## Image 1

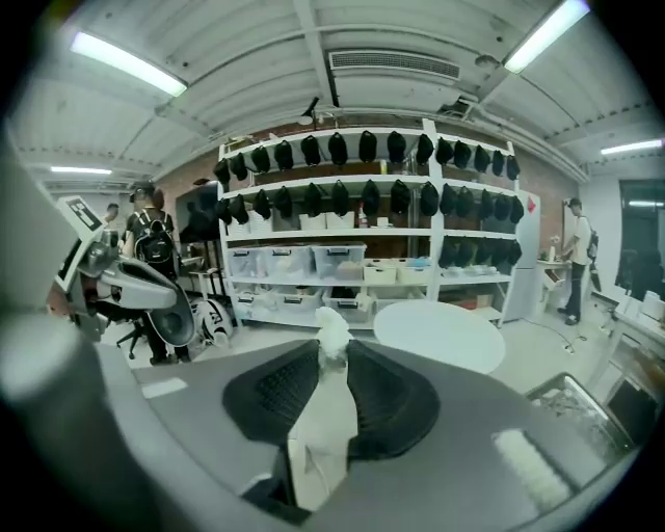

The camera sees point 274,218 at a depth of 1.37 m.
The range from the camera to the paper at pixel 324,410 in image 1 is 0.77 m.
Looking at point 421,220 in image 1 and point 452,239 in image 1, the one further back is point 421,220 in image 1.
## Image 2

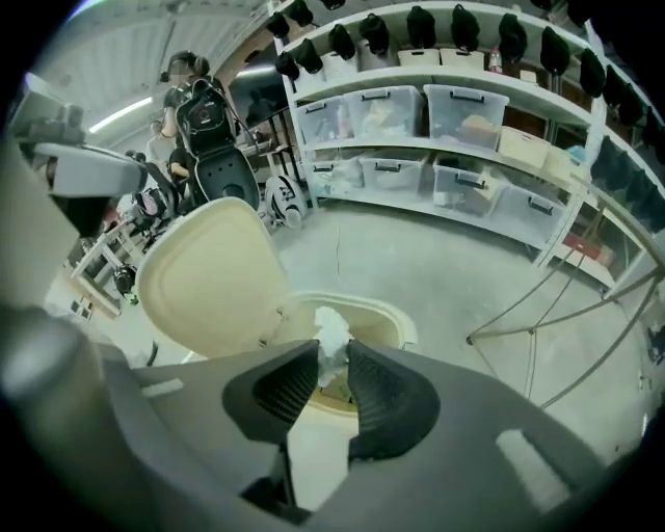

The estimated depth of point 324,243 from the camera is 1.12 m.
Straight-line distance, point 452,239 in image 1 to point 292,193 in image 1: 1.50 m.
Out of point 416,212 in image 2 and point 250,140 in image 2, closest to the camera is point 416,212 in image 2.
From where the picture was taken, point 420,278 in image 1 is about 1.14 m away.
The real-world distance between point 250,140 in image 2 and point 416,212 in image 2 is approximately 2.66 m.
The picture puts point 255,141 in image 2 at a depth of 1.99 m.
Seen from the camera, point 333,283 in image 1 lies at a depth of 1.33 m.
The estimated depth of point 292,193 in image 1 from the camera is 1.42 m.
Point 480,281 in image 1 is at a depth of 1.19 m.
